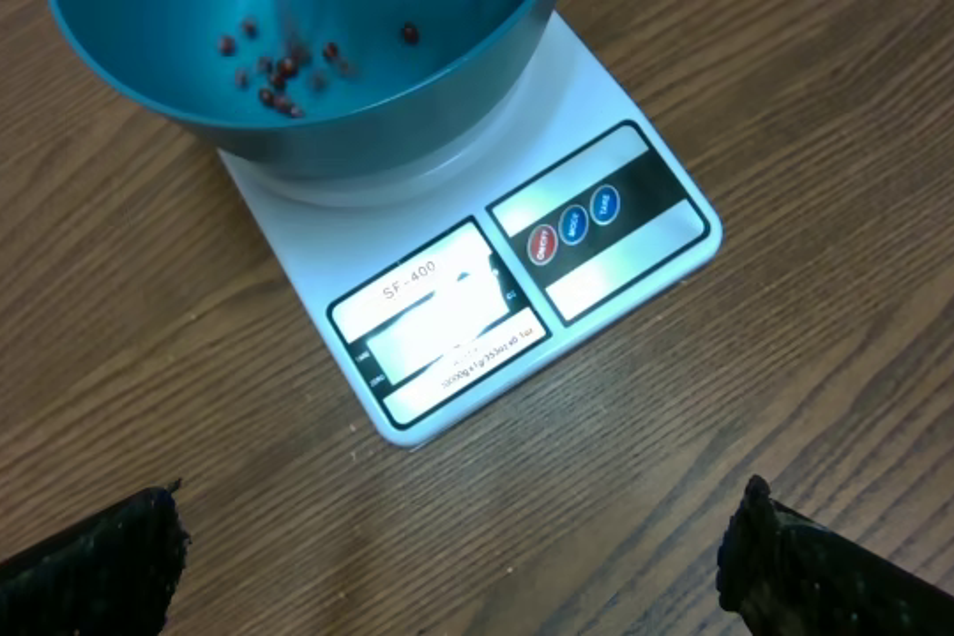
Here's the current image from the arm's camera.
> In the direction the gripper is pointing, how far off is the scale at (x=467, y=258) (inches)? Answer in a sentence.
The scale at (x=467, y=258) is 5.4 inches ahead.
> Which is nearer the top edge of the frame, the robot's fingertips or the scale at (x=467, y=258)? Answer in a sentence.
The scale at (x=467, y=258) is closer to the top edge than the robot's fingertips.
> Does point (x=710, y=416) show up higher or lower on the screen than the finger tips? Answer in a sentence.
Point (x=710, y=416) is higher in the frame.
